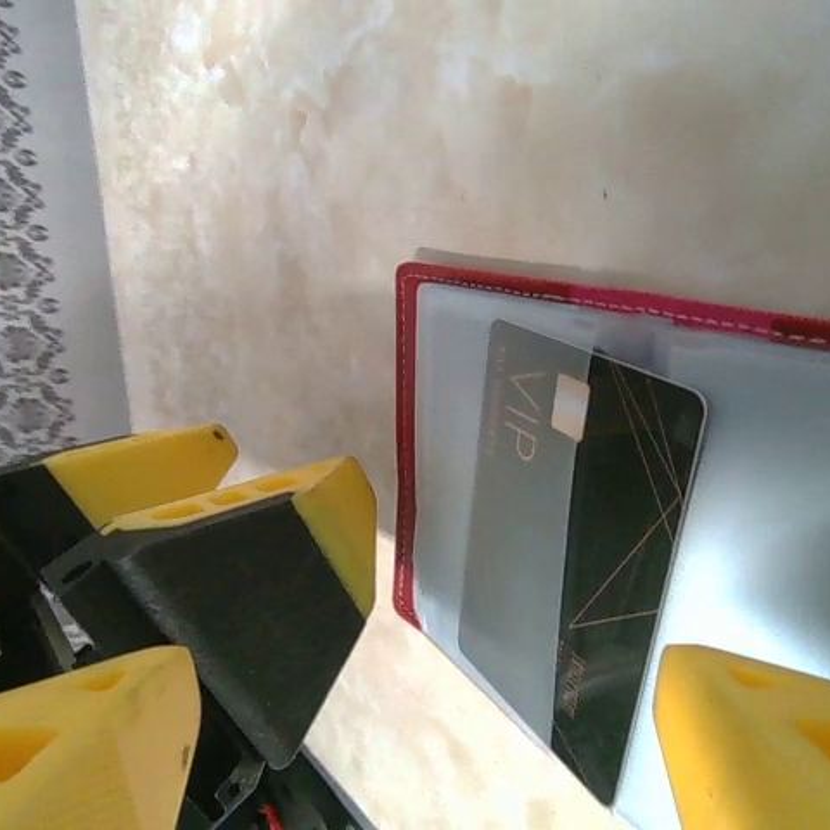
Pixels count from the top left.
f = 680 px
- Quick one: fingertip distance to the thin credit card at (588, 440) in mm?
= 54
